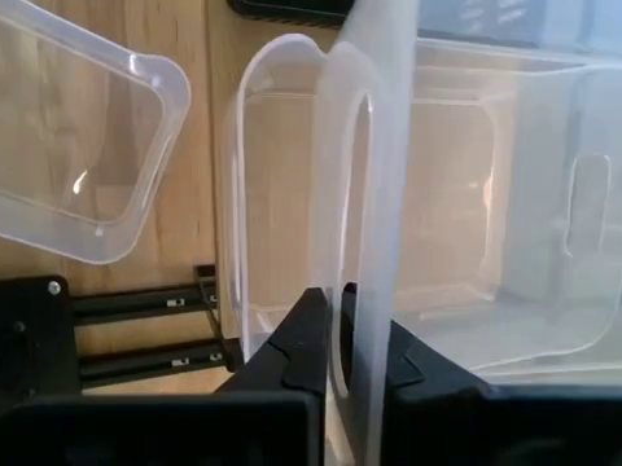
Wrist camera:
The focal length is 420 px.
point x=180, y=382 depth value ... 376mm.
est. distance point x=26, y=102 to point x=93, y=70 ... 55mm.
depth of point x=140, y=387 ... 363mm.
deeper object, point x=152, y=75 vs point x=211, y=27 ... Point x=152, y=75.
